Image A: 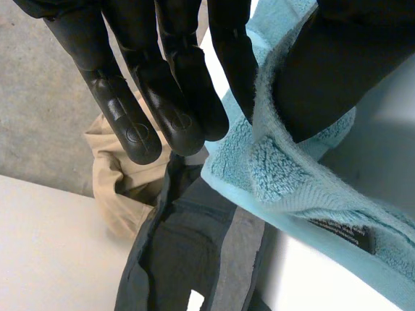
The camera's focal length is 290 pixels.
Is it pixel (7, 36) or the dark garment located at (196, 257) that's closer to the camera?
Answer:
the dark garment located at (196, 257)
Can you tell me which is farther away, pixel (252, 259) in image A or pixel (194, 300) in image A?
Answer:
pixel (194, 300) in image A
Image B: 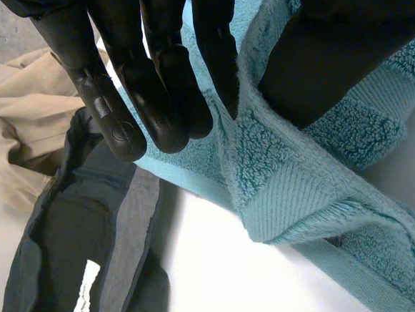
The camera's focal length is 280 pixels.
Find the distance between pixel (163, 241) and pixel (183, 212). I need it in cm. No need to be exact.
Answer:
3 centimetres
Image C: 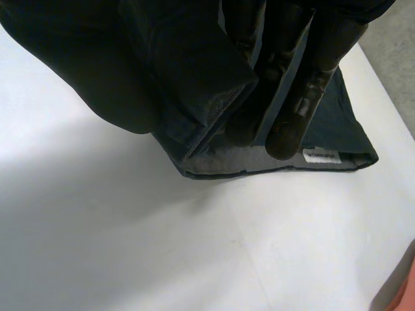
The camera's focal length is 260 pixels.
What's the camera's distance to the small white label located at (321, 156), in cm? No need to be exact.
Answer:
30 centimetres
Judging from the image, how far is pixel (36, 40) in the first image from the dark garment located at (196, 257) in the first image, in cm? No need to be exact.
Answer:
60 centimetres
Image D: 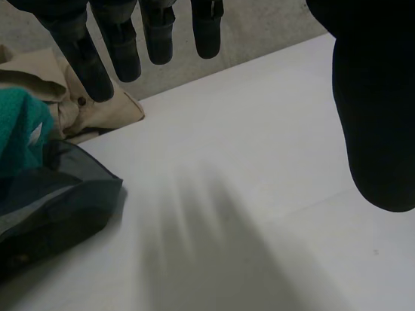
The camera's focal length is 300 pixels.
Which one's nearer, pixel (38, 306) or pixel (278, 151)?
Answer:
pixel (38, 306)
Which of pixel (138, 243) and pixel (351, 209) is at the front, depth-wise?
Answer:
pixel (351, 209)
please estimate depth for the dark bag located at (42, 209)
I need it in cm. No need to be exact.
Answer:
21 centimetres
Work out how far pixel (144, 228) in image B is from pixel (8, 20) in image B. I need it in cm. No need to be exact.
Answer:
60 centimetres
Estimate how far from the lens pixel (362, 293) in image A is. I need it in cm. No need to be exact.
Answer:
17 centimetres
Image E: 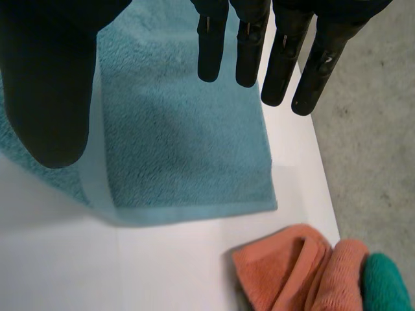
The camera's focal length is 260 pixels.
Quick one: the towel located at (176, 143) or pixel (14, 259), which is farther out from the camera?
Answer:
the towel located at (176, 143)
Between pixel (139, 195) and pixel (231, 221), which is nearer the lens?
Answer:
pixel (139, 195)
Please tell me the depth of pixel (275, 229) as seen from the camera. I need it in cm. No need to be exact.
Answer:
36 centimetres
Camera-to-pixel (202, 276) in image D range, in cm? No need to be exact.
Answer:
20 centimetres
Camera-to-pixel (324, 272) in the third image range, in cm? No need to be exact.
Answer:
24 centimetres
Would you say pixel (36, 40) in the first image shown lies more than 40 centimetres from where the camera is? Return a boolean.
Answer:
true
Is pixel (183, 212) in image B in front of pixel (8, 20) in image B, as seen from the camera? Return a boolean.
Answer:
true
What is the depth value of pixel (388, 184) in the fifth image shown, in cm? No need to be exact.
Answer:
53 centimetres
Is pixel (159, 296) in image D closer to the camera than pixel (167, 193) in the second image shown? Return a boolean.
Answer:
true
